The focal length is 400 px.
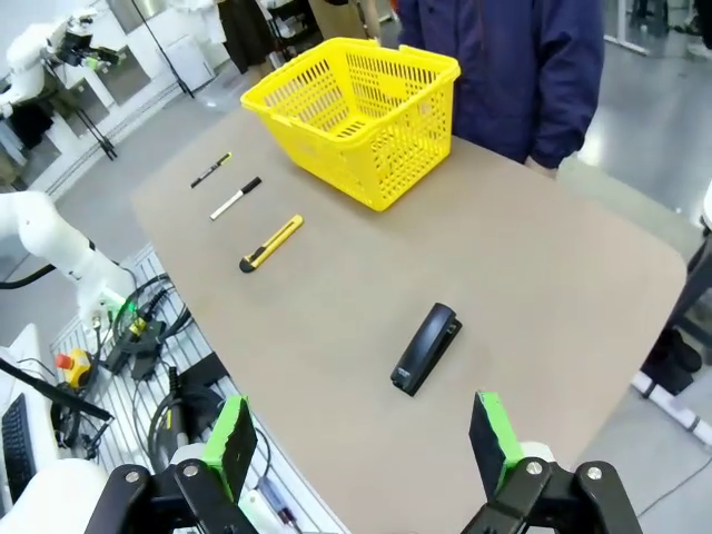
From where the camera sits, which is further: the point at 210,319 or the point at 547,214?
the point at 210,319

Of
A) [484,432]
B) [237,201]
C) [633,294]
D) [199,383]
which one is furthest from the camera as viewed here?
[237,201]

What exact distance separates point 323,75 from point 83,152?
429.7cm

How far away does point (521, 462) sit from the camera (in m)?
0.09

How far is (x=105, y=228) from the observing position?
2.83 metres

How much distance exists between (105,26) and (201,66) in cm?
126.1

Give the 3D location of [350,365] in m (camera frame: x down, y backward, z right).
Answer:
(0.122, -0.547, -0.007)

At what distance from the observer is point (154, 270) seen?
1023 millimetres

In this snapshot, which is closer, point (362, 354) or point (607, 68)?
point (362, 354)

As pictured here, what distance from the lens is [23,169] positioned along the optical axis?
3.24 m

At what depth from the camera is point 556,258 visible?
0.54m

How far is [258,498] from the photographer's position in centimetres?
59.9

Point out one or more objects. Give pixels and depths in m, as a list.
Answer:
- black cap (254, 184): 0.844 m
- yellow-and-black utility knife (273, 241): 0.715 m
- yellow basket (335, 110): 0.843 m
- black stapler (425, 348): 0.480 m

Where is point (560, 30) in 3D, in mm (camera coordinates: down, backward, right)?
(-418, -532, 346)

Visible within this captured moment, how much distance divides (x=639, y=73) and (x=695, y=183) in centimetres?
113.2

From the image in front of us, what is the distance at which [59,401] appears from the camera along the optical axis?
0.58m

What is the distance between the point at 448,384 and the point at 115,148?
4.59m

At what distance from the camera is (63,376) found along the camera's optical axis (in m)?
0.85
